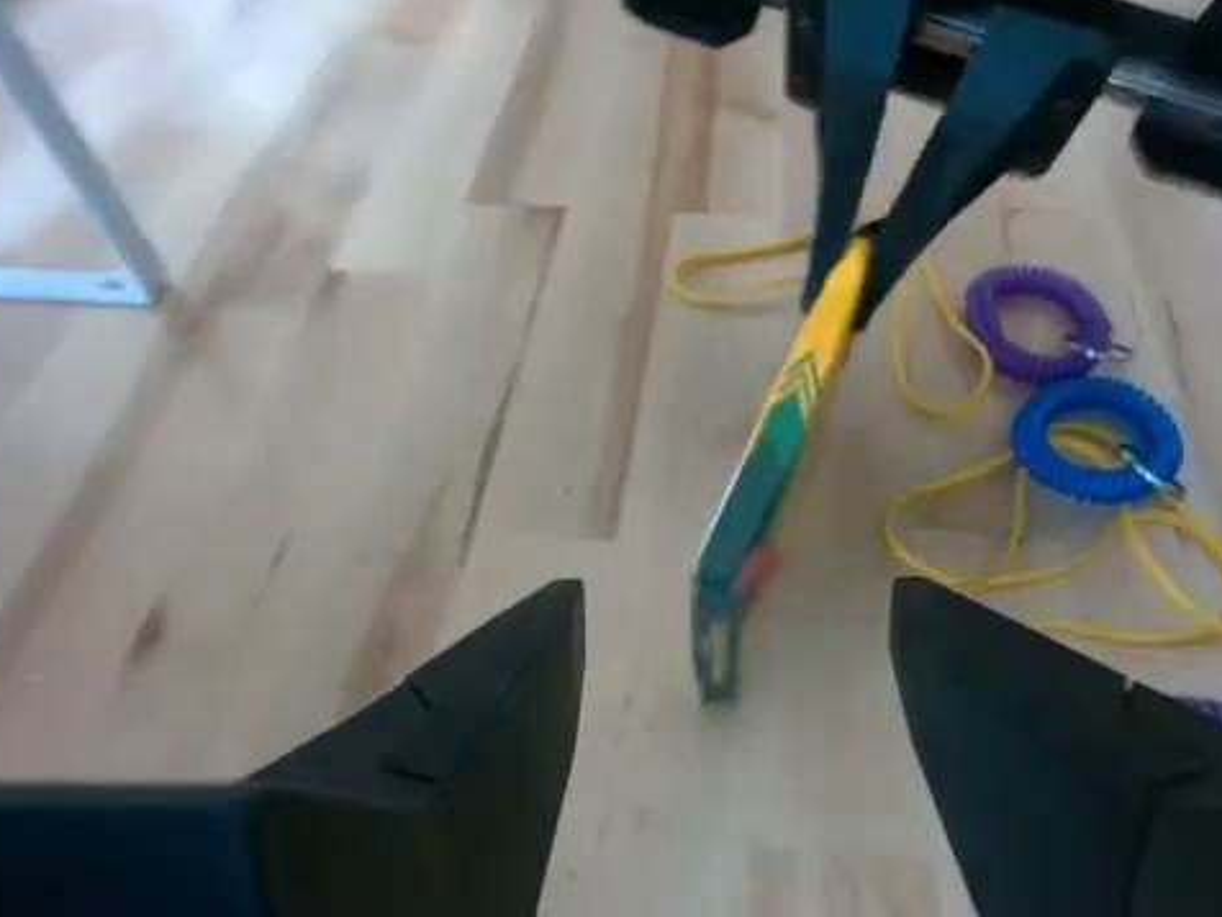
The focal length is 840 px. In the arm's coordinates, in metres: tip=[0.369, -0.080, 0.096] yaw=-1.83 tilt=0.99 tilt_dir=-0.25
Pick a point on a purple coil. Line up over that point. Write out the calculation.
Purple coil: at (1015, 283)
Spot straight below the gripper: (717, 820)
Gap right in the picture: about 0.111 m
Gap up in the picture: about 0.178 m
Picture right, in the arm's axes = (cos(yaw), sin(yaw)) = (cos(-1.83), sin(-1.83)) = (-0.256, -0.967)
Picture up, in the arm's axes = (-sin(yaw), cos(yaw)) = (0.967, -0.256)
Move = gap right * picture right + gap up * picture up = 0.111 * (-0.256, -0.967) + 0.178 * (0.967, -0.256) = (0.144, -0.153) m
New position = tip + move = (0.369, -0.080) + (0.144, -0.153) = (0.513, -0.233) m
Distance to move = sqrt(0.144^2 + (-0.153)^2) = 0.210 m
Lined up before the move (within 0.02 m)? 0.210 >= 0.02, so no
